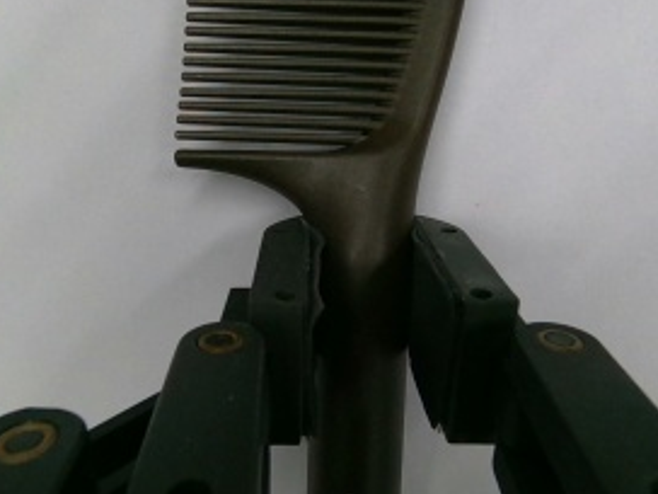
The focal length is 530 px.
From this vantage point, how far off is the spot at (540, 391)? 6.2 cm
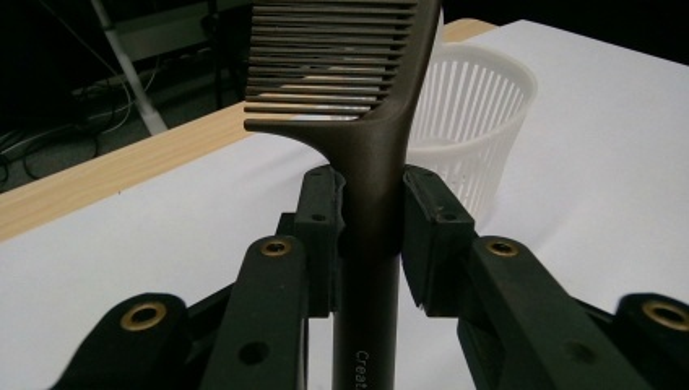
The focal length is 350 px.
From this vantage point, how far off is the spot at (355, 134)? 9.5 cm
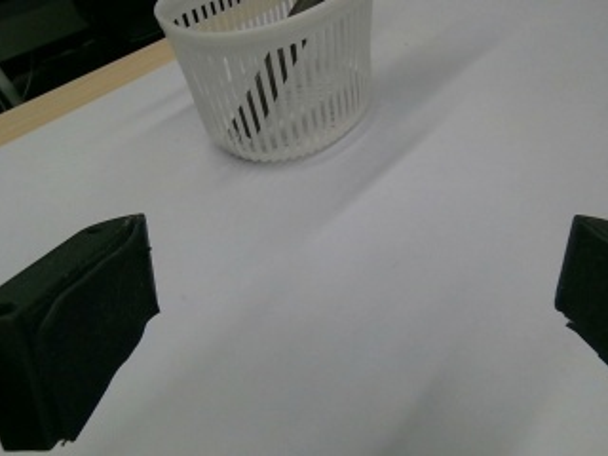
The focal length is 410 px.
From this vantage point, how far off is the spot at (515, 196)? 23.5 cm
